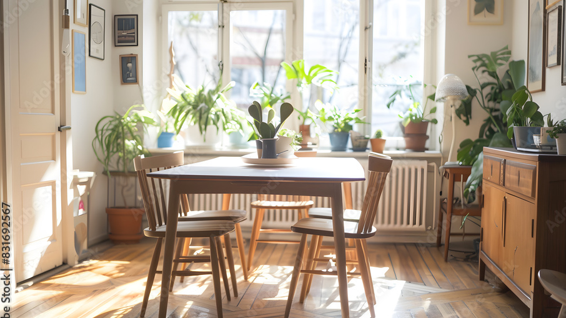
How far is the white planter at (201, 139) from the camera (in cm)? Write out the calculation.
Endpoints: (185, 136), (218, 136)
Real size: about 30.4 cm
Size in the image = 218 - 185 = 33 px
Focal length: about 470 px
Distance from the camera = focal length * real size / size in the image = 470 * 30.4 / 33 = 433.0 cm
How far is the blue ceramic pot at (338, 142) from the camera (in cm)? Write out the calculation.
Endpoints: (329, 135), (349, 135)
Real size: about 18.0 cm
Size in the image = 349 - 329 = 20 px
Distance from the camera = focal length * real size / size in the image = 470 * 18.0 / 20 = 423.0 cm
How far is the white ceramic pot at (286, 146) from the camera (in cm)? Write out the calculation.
Endpoints: (284, 136), (284, 158)
Real size: about 12.1 cm
Size in the image = 158 - 136 = 22 px
Distance from the camera = focal length * real size / size in the image = 470 * 12.1 / 22 = 258.5 cm
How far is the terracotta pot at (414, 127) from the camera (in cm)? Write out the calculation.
Endpoints: (403, 127), (427, 127)
Real size: about 20.8 cm
Size in the image = 427 - 403 = 24 px
Distance from the camera = focal length * real size / size in the image = 470 * 20.8 / 24 = 407.3 cm
